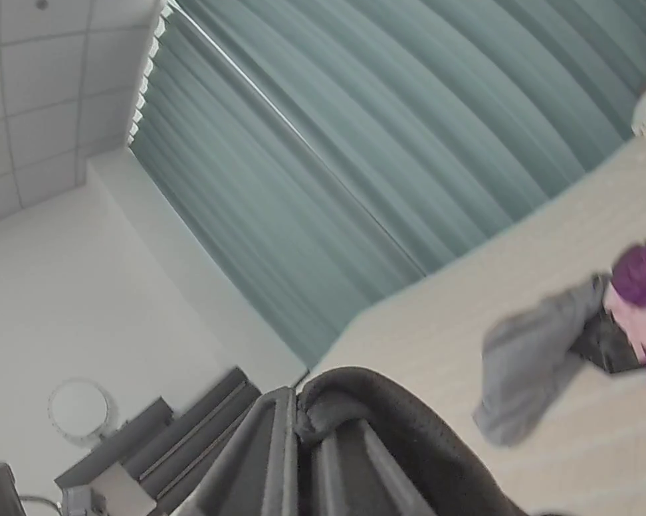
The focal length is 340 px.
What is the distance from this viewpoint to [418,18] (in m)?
1.27

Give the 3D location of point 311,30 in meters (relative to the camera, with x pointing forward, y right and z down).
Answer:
(1.544, -0.044, -1.169)

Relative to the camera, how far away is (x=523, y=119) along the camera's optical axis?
1284 mm

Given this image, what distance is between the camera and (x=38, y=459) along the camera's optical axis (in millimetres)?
1919

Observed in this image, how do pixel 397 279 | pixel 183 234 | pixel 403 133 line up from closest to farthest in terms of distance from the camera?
pixel 403 133
pixel 397 279
pixel 183 234

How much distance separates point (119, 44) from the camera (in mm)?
1964

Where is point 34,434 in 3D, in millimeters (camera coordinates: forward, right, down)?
(1971, -2143, 1426)

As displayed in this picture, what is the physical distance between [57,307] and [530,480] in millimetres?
3224

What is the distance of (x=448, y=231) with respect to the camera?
174.4 cm

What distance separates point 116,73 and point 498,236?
2.83 m

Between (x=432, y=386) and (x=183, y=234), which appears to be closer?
(x=432, y=386)

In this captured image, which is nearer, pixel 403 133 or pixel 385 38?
pixel 385 38

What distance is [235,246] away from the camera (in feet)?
9.22

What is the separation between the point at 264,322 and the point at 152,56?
2.48 m

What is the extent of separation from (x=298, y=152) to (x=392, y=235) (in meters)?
0.74

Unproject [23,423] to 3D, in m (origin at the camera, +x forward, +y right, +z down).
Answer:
(1.956, -2.232, 1.347)

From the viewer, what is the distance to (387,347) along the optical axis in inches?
47.04

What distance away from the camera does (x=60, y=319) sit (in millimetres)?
2405

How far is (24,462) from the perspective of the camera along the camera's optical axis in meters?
1.84

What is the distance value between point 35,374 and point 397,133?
3.10m

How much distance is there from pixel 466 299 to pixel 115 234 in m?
3.07

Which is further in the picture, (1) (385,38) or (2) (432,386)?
(1) (385,38)

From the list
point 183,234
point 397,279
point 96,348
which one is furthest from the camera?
point 183,234
